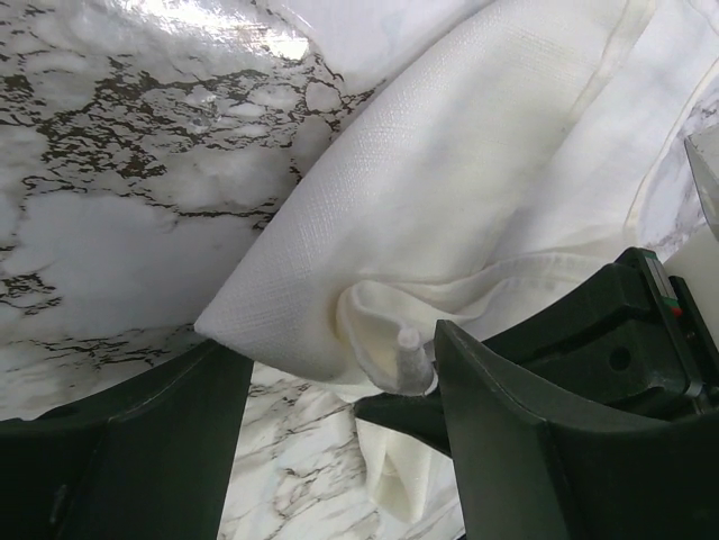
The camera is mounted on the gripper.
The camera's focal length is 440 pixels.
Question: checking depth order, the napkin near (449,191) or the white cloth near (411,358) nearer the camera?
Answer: The white cloth.

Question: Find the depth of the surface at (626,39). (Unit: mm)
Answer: 198 mm.

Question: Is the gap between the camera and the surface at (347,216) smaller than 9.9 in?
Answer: Yes.

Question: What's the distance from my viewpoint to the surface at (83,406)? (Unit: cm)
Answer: 7.8 cm.

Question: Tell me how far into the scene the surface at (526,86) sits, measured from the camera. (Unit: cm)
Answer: 17.0 cm.

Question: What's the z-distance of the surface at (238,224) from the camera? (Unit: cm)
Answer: 13.1 cm.

